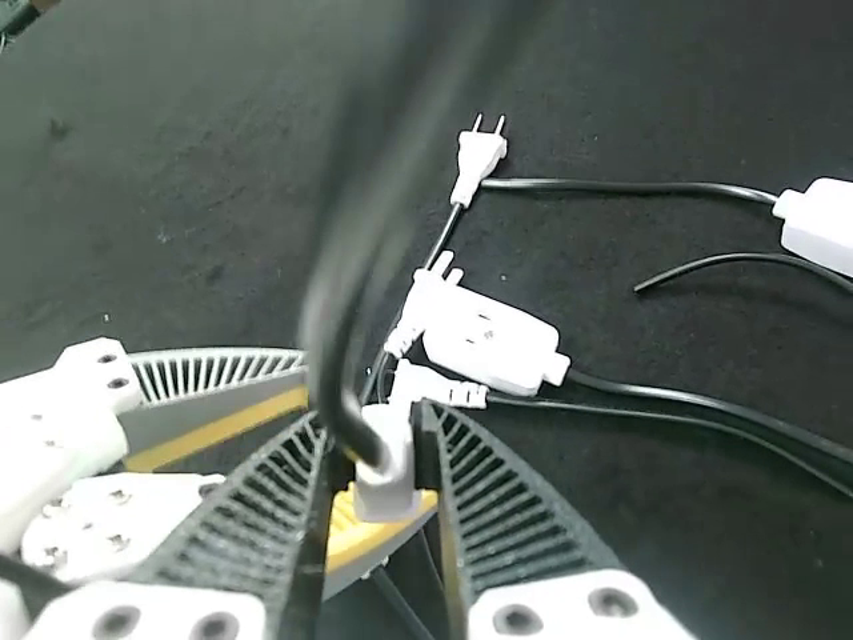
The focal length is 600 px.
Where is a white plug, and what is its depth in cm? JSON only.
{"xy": [819, 214], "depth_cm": 22.8}
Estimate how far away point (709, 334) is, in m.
0.231
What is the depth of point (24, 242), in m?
0.356
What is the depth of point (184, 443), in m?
0.193
